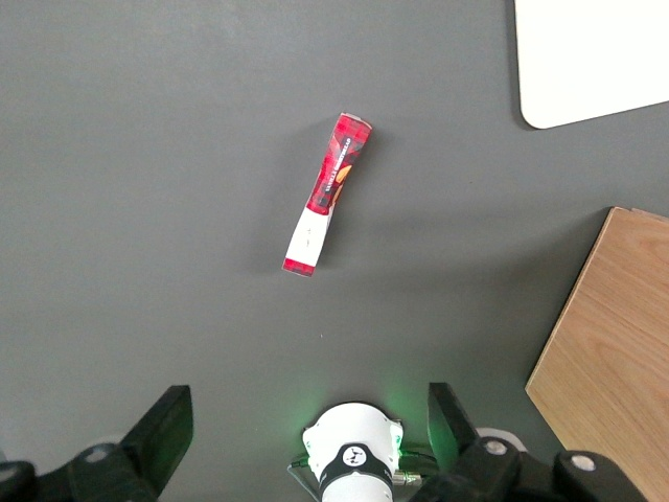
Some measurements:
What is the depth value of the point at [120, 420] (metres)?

0.755 m

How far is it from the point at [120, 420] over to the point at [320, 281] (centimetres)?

47.4 cm

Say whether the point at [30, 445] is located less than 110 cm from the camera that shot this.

Yes

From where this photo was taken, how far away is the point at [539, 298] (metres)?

0.674 m

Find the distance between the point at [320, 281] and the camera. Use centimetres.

65.6 cm

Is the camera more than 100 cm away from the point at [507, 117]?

No

